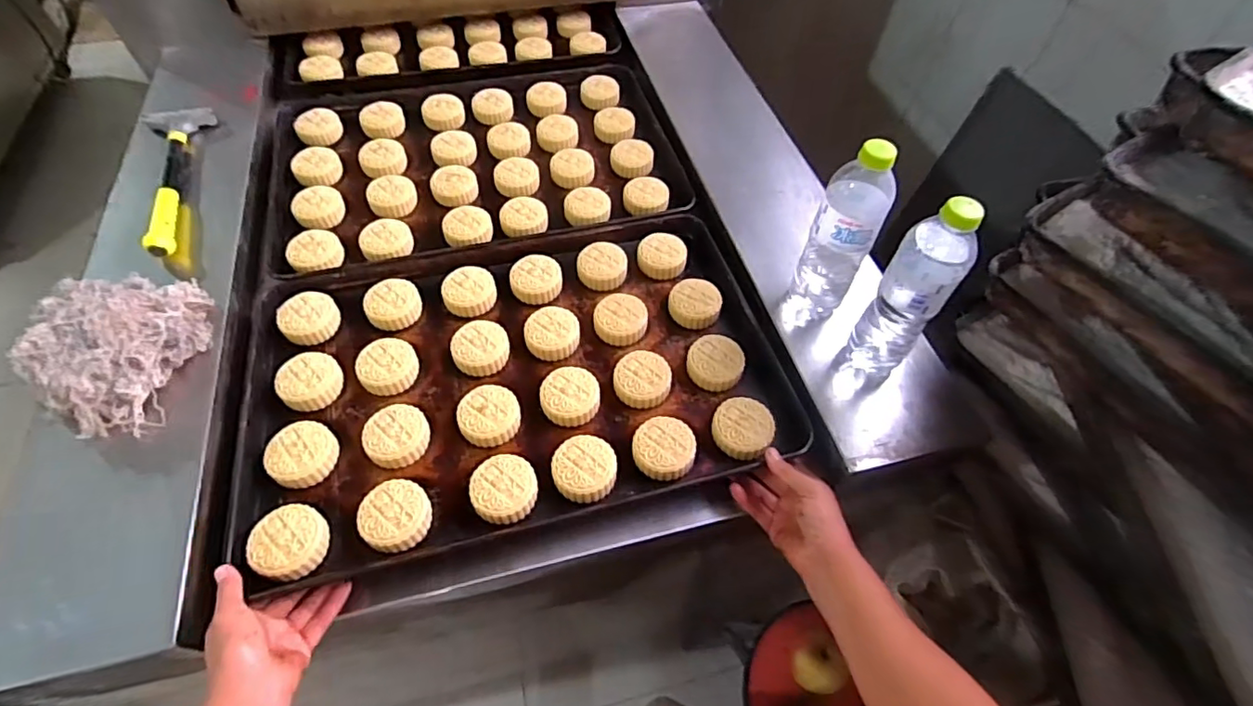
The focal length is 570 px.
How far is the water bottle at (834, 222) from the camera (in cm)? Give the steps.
Opposite edges: (886, 139), (796, 328)
True span ≈ 23.1 cm
Apparent span = sqrt((886 - 796)^2 + (328 - 139)^2) = 209 px
Depth = focal length * true span / apparent span = 570 * 23.1 / 209 = 63.0 cm
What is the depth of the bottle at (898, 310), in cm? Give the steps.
Opposite edges: (977, 199), (834, 396)
True span ≈ 24.9 cm
Apparent span = sqrt((977 - 834)^2 + (396 - 199)^2) = 243 px
Depth = focal length * true span / apparent span = 570 * 24.9 / 243 = 58.4 cm
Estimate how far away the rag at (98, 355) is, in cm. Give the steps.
Opposite edges: (10, 348), (210, 348)
True span ≈ 22.5 cm
Apparent span = 210 - 10 = 200 px
Depth = focal length * true span / apparent span = 570 * 22.5 / 200 = 64.1 cm
